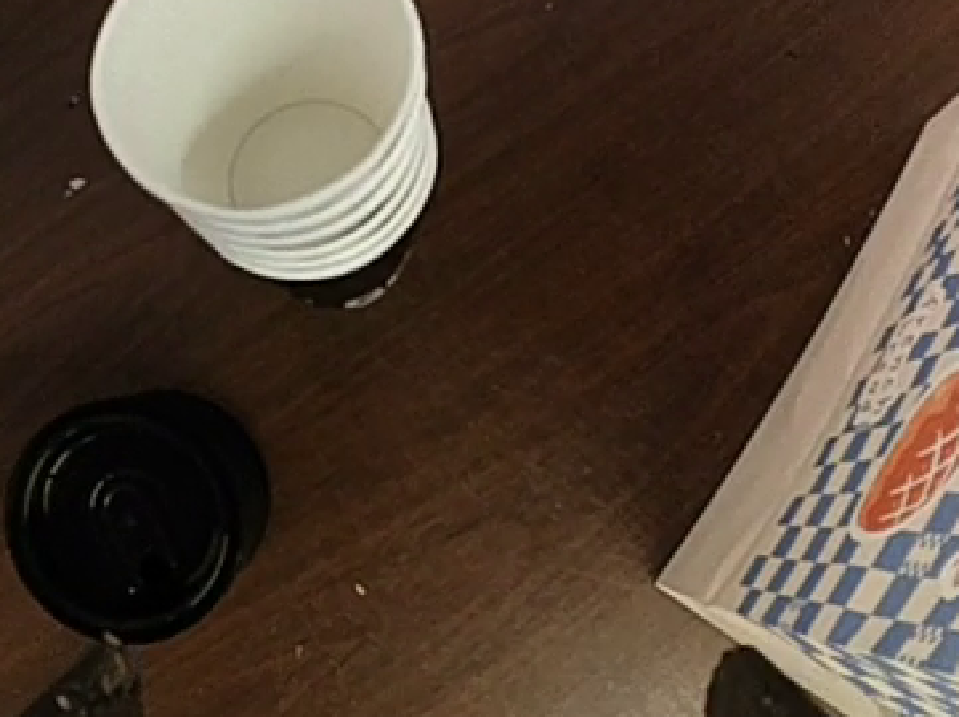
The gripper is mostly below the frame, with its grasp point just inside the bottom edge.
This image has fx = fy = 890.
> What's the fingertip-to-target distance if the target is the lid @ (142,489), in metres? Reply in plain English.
Looks like 0.248 meters.
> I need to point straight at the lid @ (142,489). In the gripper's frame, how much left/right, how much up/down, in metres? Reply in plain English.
Go 0.105 meters to the left and 0.130 meters down.
